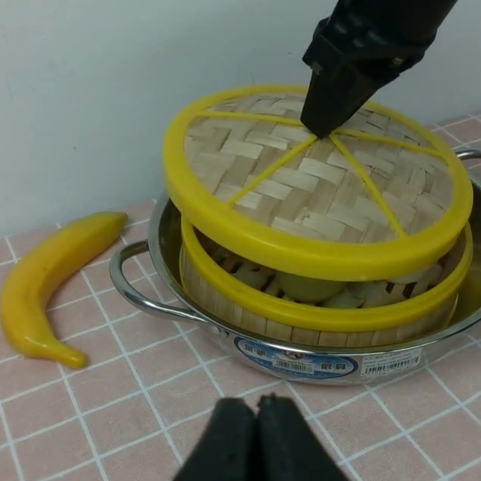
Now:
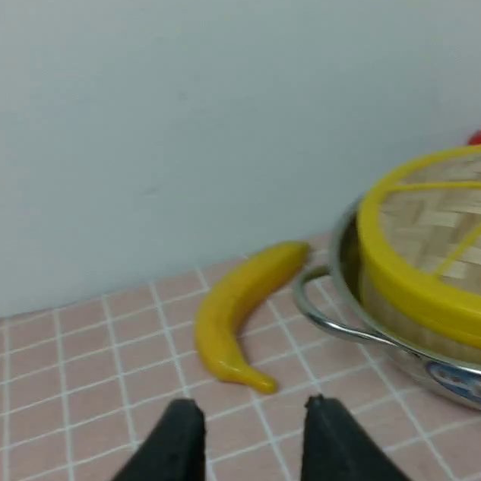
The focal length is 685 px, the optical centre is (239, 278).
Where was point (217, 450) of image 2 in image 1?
[23, 429]
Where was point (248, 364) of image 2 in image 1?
[58, 339]
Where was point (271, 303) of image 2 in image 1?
[85, 275]
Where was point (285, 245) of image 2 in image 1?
[101, 216]
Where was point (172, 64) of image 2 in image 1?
out of view
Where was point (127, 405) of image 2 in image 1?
out of view
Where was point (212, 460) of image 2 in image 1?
[16, 440]
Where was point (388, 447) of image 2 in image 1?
[195, 418]
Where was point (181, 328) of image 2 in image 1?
out of view
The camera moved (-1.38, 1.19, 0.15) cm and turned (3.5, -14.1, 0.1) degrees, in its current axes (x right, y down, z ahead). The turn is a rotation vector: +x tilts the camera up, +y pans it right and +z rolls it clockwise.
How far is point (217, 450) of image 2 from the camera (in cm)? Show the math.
Match in image 1: (23, 429)
Lens distortion: small
With the camera's turn undone = (23, 429) rotated by (-3.5, 14.1, -0.1) degrees = (197, 466)
Disparity in x = 197 - 217 = -20 px
Pixels from centre = 197 - 239 = -42 px
Depth = (focal length · move right - pixels from centre · move ahead) / disparity = (685 · (-1.38) - (-42) · 0.15) / (-20) = (-945.3 - (-6.3)) / (-20) = -939 / (-20) = 47.0 cm
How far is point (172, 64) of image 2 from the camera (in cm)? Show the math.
Match in image 1: out of view, so can't triangulate
Depth ≈ 55.7 cm
